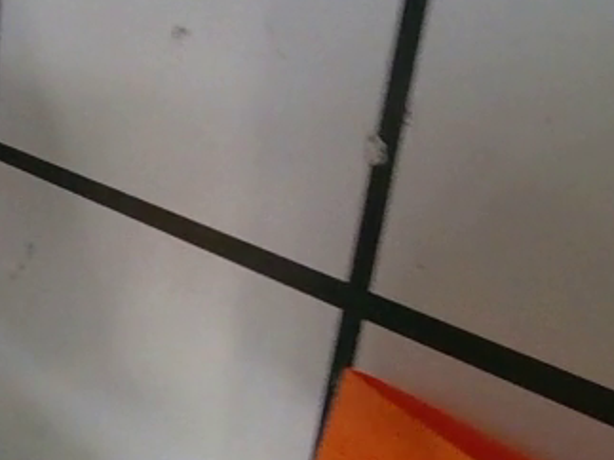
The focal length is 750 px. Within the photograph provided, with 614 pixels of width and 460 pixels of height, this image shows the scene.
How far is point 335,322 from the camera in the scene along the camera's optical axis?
10.7 cm

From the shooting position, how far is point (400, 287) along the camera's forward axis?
0.101 meters

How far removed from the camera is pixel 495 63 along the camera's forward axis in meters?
0.090

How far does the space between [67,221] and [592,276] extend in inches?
3.87

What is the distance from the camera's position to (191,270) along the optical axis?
4.90 inches

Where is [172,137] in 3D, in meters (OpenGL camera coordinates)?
(-0.023, 0.015, -0.124)

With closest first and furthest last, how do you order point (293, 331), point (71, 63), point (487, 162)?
point (487, 162)
point (293, 331)
point (71, 63)

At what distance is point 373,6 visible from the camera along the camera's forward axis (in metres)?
0.099

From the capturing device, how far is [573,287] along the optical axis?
8.7 centimetres

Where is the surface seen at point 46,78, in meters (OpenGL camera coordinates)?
(-0.052, 0.030, -0.145)

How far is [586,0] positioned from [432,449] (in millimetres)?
56

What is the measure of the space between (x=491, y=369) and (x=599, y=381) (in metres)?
0.013

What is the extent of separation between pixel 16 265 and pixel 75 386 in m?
0.031

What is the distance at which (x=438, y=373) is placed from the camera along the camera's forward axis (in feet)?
0.322

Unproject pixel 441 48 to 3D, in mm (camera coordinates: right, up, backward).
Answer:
(16, 22, -94)

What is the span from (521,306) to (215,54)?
0.195 feet

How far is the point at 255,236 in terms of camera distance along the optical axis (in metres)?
0.115

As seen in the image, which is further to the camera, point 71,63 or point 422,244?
point 71,63

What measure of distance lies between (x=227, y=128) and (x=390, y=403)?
4.8 centimetres

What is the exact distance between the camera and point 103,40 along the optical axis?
133 mm

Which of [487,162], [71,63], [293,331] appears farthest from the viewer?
[71,63]

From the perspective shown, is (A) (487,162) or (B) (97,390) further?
(B) (97,390)
